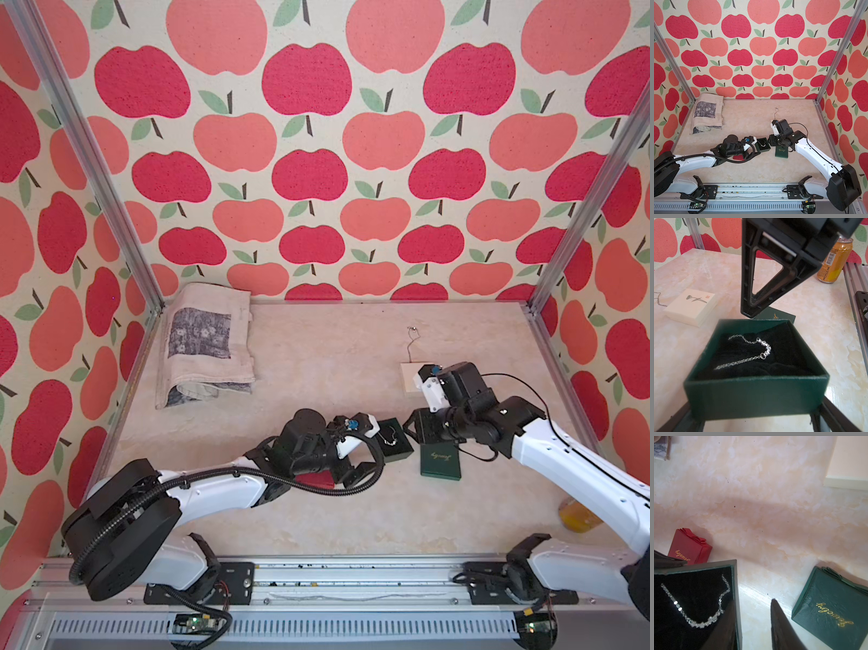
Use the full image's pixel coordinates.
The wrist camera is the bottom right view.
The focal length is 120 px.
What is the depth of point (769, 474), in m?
0.228
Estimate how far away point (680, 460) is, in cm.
31.9
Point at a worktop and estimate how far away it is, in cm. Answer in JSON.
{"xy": [765, 510], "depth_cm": 22.7}
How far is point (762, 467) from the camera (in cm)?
23.4
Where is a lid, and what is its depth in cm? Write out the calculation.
Location: (837, 610)
Edge pixels: (818, 638), (852, 582)
Size in pixels = √((852 - 818)² + (638 - 582)²) = 66 px
Real size ≈ 8.7 cm
Distance = focal length · real size / size in pixels = 120 · 8.7 / 66 = 15.8 cm
